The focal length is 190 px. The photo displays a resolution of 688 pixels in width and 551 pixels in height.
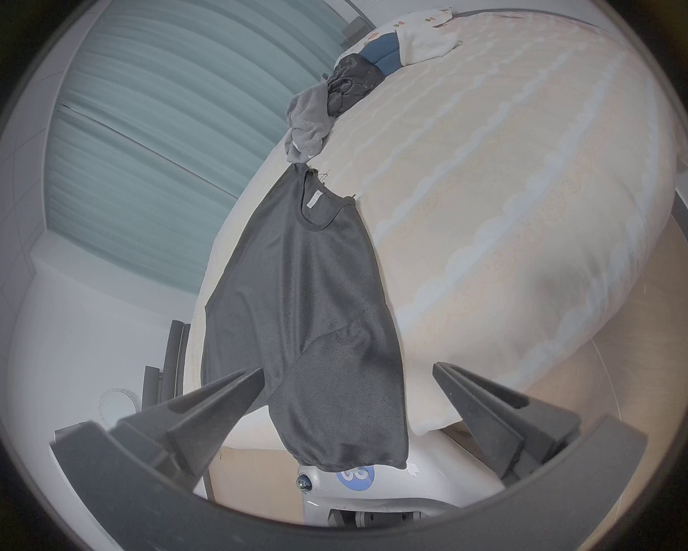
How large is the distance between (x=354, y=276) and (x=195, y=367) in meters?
0.780

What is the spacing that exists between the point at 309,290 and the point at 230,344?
0.258 metres

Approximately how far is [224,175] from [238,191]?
18.7 cm

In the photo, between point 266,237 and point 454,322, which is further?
point 266,237

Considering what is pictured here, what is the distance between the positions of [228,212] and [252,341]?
71.53 inches

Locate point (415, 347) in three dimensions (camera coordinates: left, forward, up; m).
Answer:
(-0.048, 0.115, -0.048)

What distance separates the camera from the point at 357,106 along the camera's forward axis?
0.355 m

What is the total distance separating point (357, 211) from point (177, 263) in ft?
8.528

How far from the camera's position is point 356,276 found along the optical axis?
0.166 m

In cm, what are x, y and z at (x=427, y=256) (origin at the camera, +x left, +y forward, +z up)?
(-6.3, 13.0, 1.4)

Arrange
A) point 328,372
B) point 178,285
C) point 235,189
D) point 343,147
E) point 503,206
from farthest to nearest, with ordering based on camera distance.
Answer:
1. point 178,285
2. point 235,189
3. point 343,147
4. point 328,372
5. point 503,206

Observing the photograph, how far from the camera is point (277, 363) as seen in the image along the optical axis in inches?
8.12

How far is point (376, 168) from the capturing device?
0.211m

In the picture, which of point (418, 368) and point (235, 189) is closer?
point (418, 368)

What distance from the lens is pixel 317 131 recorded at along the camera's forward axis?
0.350 meters

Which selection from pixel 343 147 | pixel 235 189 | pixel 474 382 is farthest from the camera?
pixel 235 189

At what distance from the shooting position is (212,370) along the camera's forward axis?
0.373 meters

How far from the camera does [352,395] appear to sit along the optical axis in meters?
0.127

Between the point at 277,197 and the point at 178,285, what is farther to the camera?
the point at 178,285

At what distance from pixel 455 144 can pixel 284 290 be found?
26.3 cm

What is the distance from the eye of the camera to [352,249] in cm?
18.4

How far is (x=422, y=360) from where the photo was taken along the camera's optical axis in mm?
109

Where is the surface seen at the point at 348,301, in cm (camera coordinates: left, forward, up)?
(-0.5, 16.1, -2.3)
